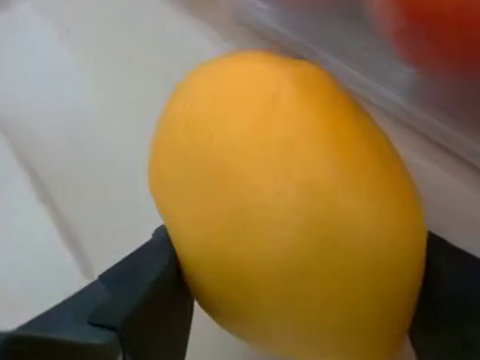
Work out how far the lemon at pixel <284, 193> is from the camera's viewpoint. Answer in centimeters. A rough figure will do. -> I'd say 8 centimeters.
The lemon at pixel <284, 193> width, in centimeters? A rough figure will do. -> About 6 centimeters.
